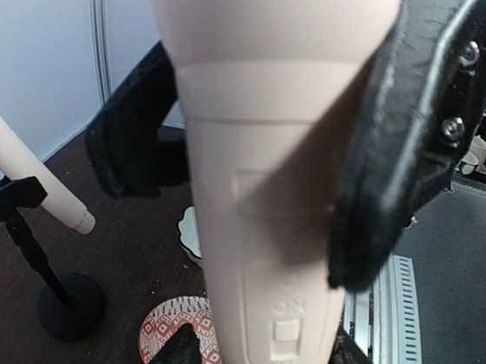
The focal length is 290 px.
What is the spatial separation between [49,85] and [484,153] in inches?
49.07

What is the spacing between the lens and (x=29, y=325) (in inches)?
12.47

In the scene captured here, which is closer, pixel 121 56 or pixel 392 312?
pixel 392 312

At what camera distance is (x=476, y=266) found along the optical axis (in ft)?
1.452

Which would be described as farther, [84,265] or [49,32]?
[49,32]

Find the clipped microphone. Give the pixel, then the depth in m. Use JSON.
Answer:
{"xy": [24, 168], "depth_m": 0.214}

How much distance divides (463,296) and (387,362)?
212 mm

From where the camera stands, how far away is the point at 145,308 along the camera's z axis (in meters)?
0.372

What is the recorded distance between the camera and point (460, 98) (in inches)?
2.50

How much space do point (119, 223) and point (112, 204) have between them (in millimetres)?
54

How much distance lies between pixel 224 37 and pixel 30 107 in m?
0.748

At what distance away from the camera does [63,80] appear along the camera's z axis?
2.132ft

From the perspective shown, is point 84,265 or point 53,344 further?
point 84,265

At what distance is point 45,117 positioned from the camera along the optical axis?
0.619 m

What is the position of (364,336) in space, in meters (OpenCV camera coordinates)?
(0.171, 0.220, 0.353)

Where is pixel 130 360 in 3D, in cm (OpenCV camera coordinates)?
(-14.6, 22.5, 31.0)

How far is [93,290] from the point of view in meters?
0.367

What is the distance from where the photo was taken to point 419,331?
35.0 centimetres
